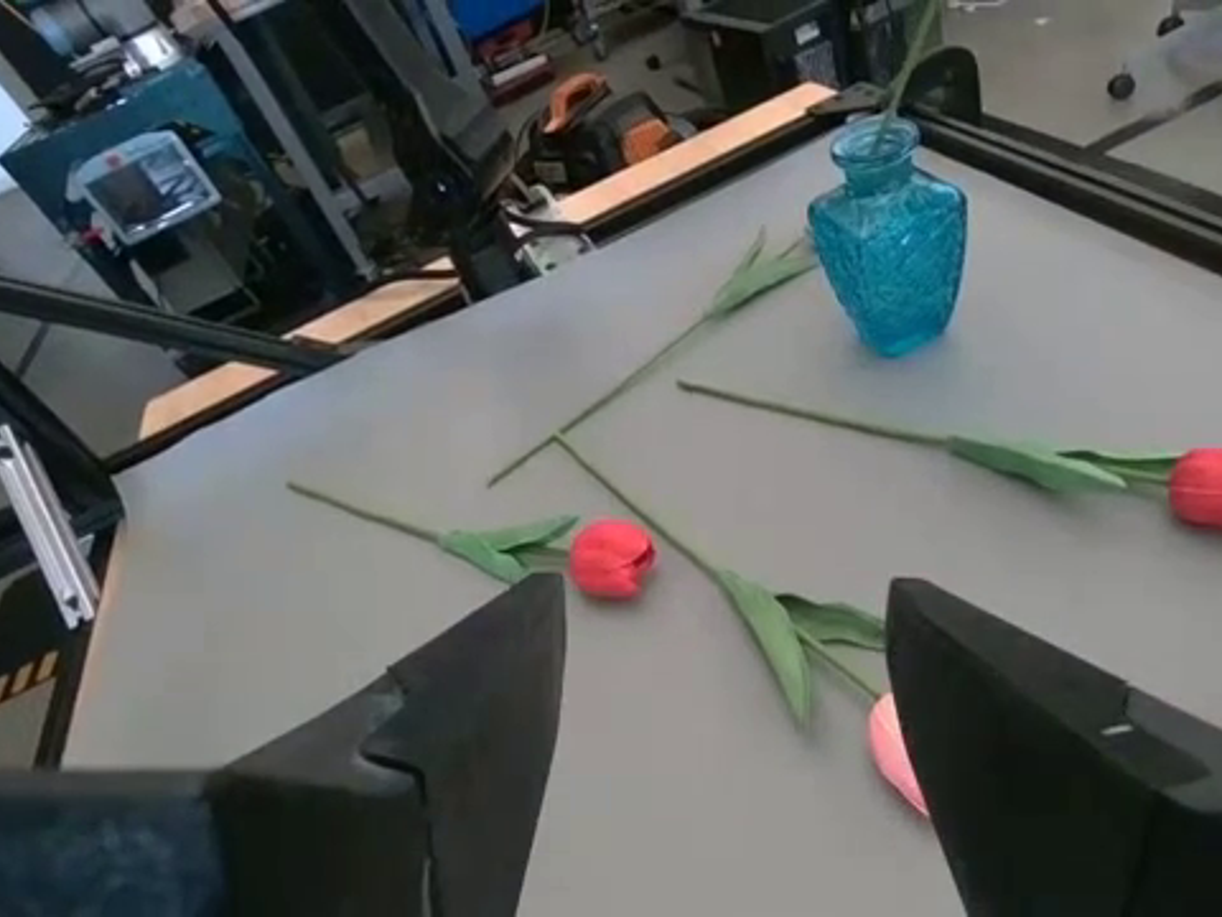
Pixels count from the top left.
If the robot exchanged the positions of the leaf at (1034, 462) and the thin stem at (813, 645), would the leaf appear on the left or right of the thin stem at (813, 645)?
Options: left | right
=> left
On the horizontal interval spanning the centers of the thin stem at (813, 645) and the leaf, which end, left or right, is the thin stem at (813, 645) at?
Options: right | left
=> left
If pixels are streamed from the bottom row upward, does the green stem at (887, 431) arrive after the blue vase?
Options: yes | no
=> no
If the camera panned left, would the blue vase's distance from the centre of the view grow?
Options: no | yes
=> yes
